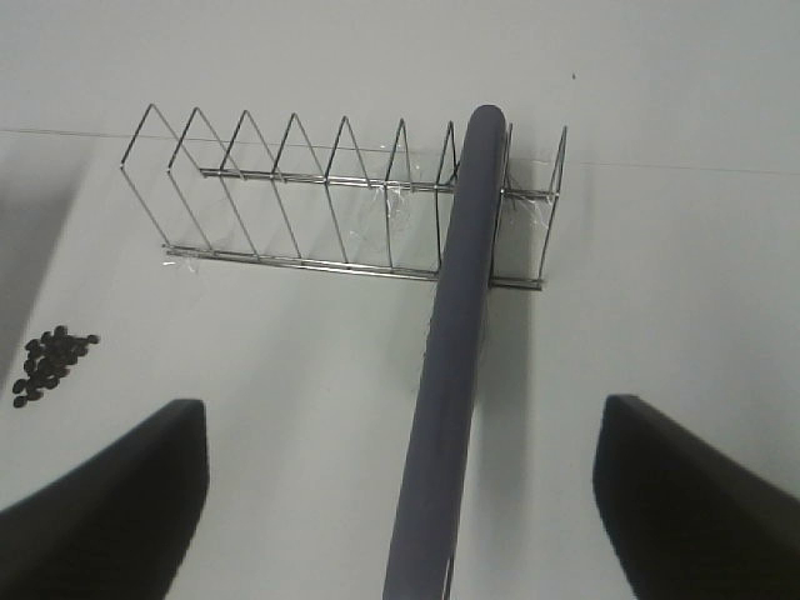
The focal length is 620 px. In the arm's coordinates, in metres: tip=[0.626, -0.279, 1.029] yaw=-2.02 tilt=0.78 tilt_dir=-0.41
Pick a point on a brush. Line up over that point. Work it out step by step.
Brush: at (463, 276)
Going straight down, the gripper lands at: (407, 509)
Offset right in the image ≈ 0.034 m
Offset up in the image ≈ 0.128 m
Image right, in the arm's axes = (cos(yaw), sin(yaw)) = (cos(-2.02), sin(-2.02)) = (-0.434, -0.901)
Image up, in the arm's axes = (-sin(yaw), cos(yaw)) = (0.901, -0.434)
Move = offset right × image right + offset up × image up = 0.034 × (-0.434, -0.901) + 0.128 × (0.901, -0.434) = (0.101, -0.086) m
New position = tip + move = (0.626, -0.279) + (0.101, -0.086) = (0.727, -0.365) m
Length of the move = √(0.101² + (-0.086)²) = 0.133 m
Lined up before the move (within 0.02 m)? 0.133 ≥ 0.02, so no
